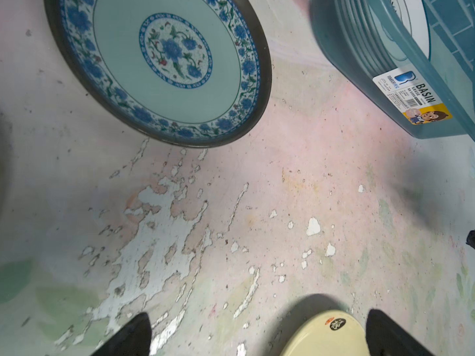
Query: For someone facing the lens head-on, which arm, left or right, would have to reach across their body to touch the pale yellow plate located at (x=326, y=346)?
Result: right
Query: Does the left side of the frame lie nearer to the teal floral plate located at (x=162, y=43) than the right side does?
Result: yes
